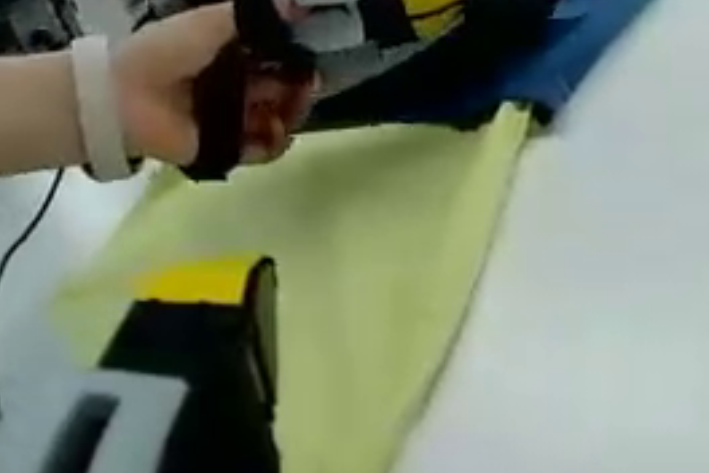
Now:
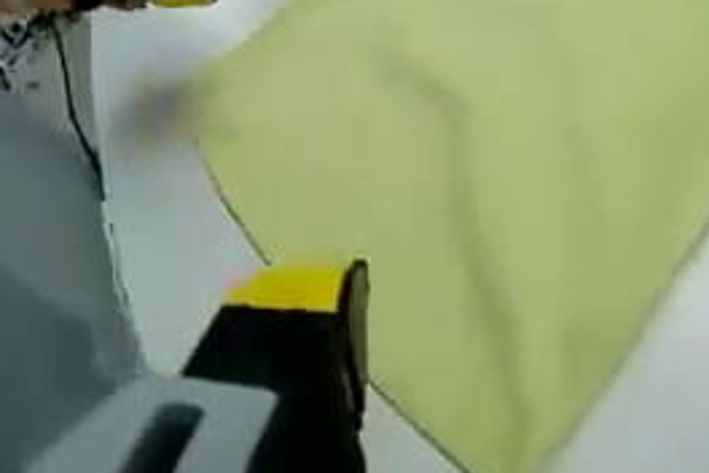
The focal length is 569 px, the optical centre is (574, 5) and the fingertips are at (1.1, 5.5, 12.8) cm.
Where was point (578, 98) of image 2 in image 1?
[332, 280]
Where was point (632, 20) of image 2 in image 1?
[381, 200]
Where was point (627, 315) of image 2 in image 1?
[372, 466]
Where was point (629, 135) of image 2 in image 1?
[370, 309]
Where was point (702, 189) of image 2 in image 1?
[427, 351]
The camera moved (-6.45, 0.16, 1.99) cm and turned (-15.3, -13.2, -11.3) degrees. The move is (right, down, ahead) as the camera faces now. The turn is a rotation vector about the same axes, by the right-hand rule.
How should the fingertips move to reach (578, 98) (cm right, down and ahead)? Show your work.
Match in image 1: (332, 280)
Lens distortion: too large to triangulate
Depth by eye: about 22.0 cm
Right of the camera = (x - centre x) * depth / focal length = (578 - 574) * 22.0 / 569 = 0.2 cm
Down from the camera = (y - centre y) * depth / focal length = (98 - 5) * 22.0 / 569 = 3.6 cm
From the fingertips = (right, down, depth) - fingertips = (0.2, 3.6, 22.0) - (1.1, 5.5, 12.8) = (-0.9, -1.9, 9.2) cm
If I closed now, would that point be between the fingertips? no
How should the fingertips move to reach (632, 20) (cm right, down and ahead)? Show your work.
Match in image 1: (381, 200)
Lens distortion: too large to triangulate
Depth by eye: about 25.3 cm
Right of the camera = (x - centre x) * depth / focal length = (632 - 574) * 25.3 / 569 = 2.6 cm
Down from the camera = (y - centre y) * depth / focal length = (20 - 5) * 25.3 / 569 = 0.7 cm
From the fingertips = (right, down, depth) - fingertips = (2.6, 0.7, 25.3) - (1.1, 5.5, 12.8) = (1.5, -4.8, 12.5) cm
If I closed now, would that point be between the fingertips? no
